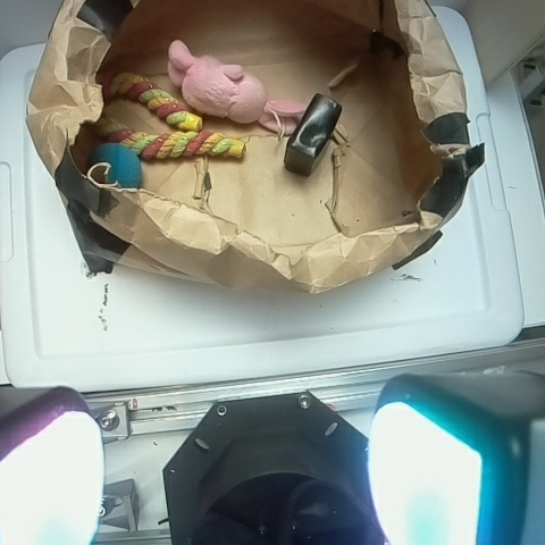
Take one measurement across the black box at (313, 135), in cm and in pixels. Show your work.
True size ≈ 2.3 cm
Endpoints: (297, 128), (326, 142)
Size in the image = sqrt((326 - 297)^2 + (142 - 128)^2) = 32 px
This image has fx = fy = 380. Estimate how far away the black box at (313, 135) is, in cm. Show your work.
Distance from the camera = focal length * true size / size in the image = 380 * 2.3 / 32 = 27.3 cm
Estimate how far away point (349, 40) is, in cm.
29.5
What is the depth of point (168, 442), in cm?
28.7
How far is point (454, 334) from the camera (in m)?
0.29
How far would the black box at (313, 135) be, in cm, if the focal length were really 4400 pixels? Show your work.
Distance from the camera = focal length * true size / size in the image = 4400 * 2.3 / 32 = 316.2 cm
